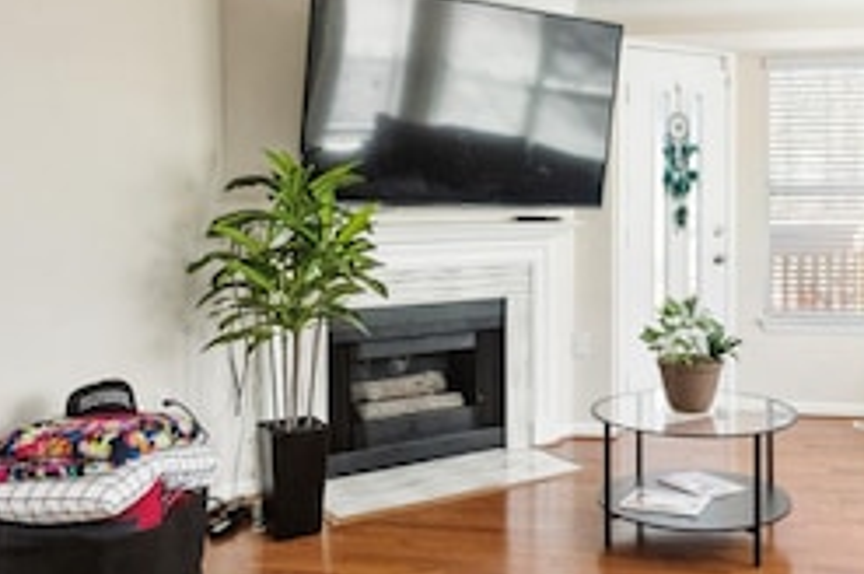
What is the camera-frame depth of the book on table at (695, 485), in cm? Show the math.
Edge pixels: (657, 477), (744, 492)
Actual size across the view ~ 33.8 cm
Size in pixels = sqrt((744 - 657)**2 + (492 - 477)**2) = 88 px
Focal length ~ 1000 px
Depth = focal length * actual size / size in pixels = 1000 * 33.8 / 88 = 384.1 cm
